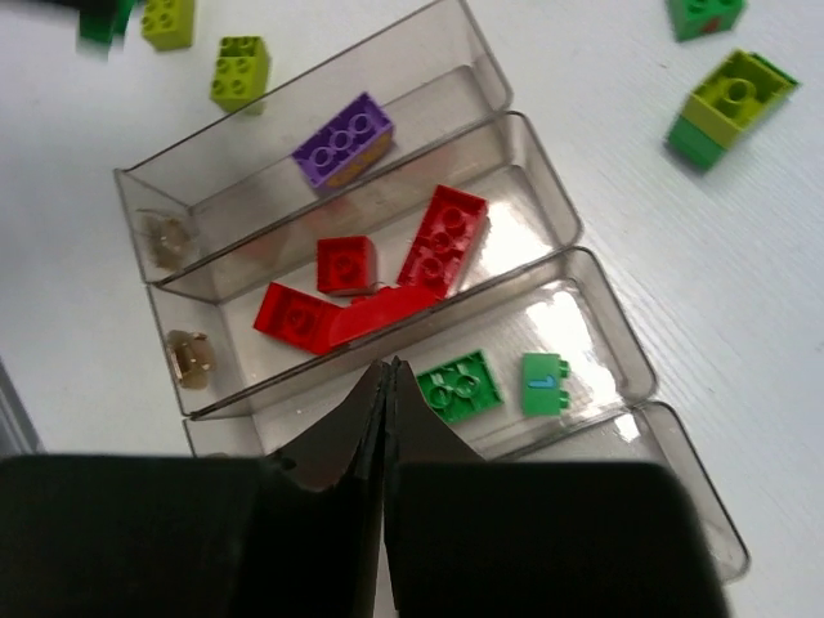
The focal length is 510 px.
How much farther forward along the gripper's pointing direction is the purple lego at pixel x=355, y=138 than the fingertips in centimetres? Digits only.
20.7
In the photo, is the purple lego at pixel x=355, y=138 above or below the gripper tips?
above
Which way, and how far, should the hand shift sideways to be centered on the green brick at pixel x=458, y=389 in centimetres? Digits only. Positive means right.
+3.2
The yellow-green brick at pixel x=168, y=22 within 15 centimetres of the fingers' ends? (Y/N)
N
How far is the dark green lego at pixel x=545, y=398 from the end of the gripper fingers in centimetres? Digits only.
13.2
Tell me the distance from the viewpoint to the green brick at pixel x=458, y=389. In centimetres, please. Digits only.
28.1
